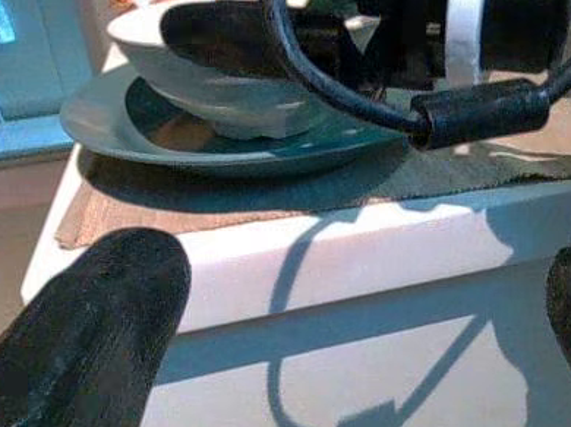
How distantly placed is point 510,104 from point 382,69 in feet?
0.263

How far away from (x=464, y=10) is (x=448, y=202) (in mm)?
105

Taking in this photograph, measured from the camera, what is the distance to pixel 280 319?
0.293m

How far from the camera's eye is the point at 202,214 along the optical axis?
0.282 m

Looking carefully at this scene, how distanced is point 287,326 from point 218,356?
0.037 metres

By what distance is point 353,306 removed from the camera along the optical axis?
29.8 cm

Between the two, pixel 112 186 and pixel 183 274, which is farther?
pixel 112 186

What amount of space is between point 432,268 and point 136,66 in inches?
7.11

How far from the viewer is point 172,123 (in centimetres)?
37.5

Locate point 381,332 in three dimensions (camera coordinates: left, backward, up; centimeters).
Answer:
(-5.0, -31.1, -6.3)

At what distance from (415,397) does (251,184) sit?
0.158 m

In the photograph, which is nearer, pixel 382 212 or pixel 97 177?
pixel 382 212

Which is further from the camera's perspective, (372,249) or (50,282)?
(372,249)

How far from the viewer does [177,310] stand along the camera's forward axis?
3.90 inches

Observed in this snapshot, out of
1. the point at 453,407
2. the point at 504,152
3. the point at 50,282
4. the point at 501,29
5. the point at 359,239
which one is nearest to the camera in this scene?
the point at 50,282

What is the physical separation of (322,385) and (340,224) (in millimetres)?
107

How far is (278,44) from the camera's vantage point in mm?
131

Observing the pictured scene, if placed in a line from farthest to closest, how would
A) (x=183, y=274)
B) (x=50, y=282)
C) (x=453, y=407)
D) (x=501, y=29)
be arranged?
(x=453, y=407) → (x=501, y=29) → (x=183, y=274) → (x=50, y=282)

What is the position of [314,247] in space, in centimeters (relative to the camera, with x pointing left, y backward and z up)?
(-1.3, -26.0, -1.5)

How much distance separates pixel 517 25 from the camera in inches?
7.56

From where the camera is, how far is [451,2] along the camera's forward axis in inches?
7.32

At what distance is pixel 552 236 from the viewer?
0.278 meters

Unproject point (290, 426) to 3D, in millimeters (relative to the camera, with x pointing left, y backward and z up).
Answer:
(-3, -336, -120)
